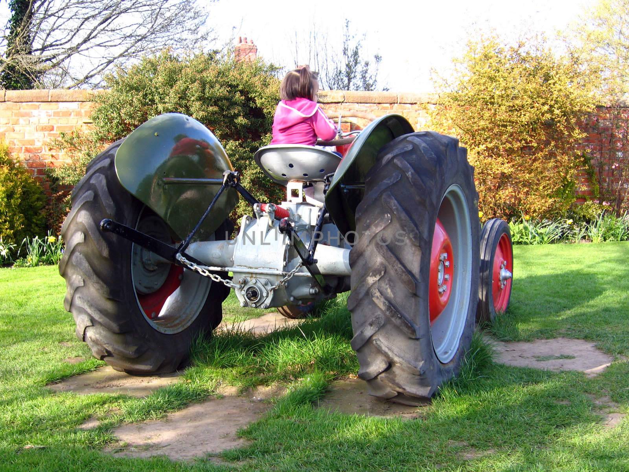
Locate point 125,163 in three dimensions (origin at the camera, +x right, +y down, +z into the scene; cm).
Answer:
(-100, -38, 298)

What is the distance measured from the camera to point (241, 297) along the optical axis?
9.69 ft

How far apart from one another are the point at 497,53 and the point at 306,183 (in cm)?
864

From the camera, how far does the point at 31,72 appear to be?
54.4 ft

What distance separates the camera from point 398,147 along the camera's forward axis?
281cm

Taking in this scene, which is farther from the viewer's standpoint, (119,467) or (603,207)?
(603,207)

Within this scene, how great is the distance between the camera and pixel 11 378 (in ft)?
10.4

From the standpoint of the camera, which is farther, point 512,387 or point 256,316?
point 256,316

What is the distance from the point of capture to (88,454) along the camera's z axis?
219 cm

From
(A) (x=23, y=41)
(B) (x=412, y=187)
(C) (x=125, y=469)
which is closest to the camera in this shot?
(C) (x=125, y=469)

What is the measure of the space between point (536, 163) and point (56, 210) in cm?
863

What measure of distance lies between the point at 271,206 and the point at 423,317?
0.96m

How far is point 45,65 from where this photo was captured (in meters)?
16.8

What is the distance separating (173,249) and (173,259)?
53 mm

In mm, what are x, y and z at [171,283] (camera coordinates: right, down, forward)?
(-895, 298, 3516)

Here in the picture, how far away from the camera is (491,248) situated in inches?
171

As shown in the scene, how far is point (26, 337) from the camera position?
13.7ft

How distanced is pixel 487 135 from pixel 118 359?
346 inches

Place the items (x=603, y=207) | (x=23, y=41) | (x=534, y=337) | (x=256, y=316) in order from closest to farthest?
(x=534, y=337)
(x=256, y=316)
(x=603, y=207)
(x=23, y=41)

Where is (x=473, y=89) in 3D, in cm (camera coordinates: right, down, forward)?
(293, -270, 1038)

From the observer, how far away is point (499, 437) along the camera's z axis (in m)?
2.33

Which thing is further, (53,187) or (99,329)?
(53,187)

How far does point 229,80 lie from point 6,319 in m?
6.13
